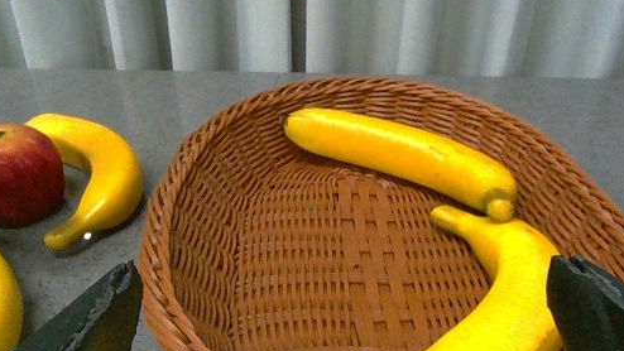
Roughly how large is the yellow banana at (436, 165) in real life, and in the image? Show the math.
True size ≈ 17.7 cm
Edge pixels: (292, 112), (516, 195)
Size in pixels = sqrt((516 - 292)^2 + (195 - 112)^2) = 239 px
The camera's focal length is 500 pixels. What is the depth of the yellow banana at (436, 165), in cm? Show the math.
Depth = focal length * true size / size in pixels = 500 * 17.7 / 239 = 37.0 cm
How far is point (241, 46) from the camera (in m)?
0.662
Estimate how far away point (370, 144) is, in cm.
38.0
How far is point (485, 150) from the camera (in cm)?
37.8
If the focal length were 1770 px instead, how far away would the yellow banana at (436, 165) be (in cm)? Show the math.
Depth = focal length * true size / size in pixels = 1770 * 17.7 / 239 = 131.1 cm
